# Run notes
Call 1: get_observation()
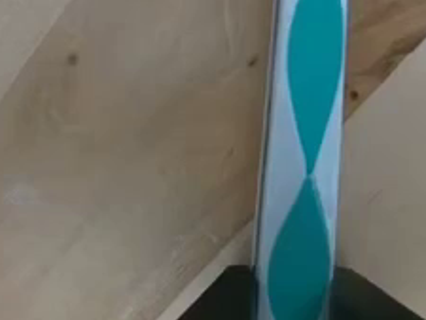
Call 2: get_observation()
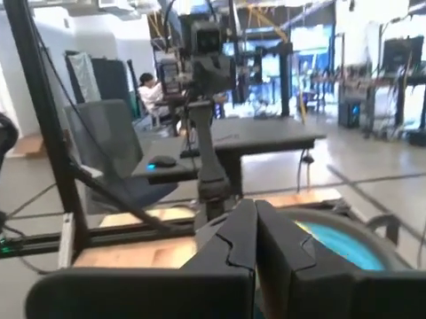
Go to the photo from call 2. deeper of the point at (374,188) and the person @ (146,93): person @ (146,93)
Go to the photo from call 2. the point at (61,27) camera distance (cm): 516.3
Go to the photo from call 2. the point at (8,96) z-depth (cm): 483.5
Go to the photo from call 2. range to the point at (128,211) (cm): 74.4
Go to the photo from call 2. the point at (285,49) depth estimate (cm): 132.0
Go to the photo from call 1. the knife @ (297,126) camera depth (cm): 9.6
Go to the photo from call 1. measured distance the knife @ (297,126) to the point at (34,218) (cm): 5.2
